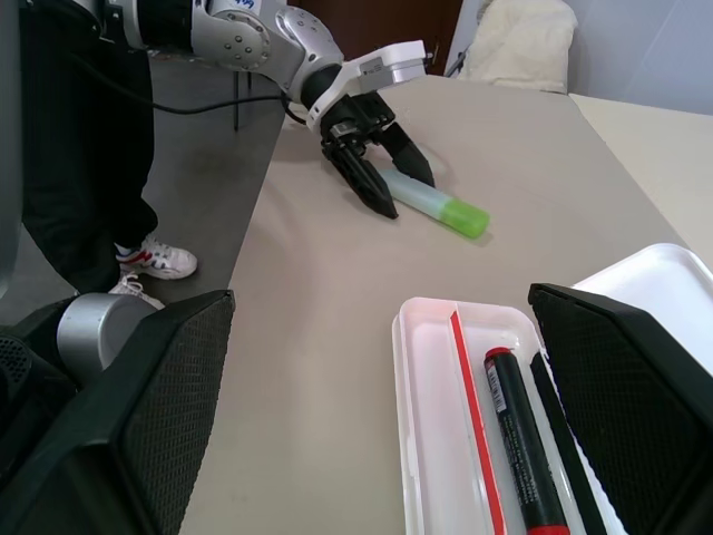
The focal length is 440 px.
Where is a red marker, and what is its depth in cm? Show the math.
Location: (520, 450)
Edges: (506, 449), (541, 438)
Span in the image = √((541 − 506)² + (449 − 438)²) = 37 px
Actual span ≈ 1.8 cm
Depth = focal length × actual span / span in the image = 440 × 1.8 / 37 = 21.4 cm
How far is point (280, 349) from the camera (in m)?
0.263
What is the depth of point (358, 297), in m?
0.300
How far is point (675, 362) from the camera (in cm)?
6.5
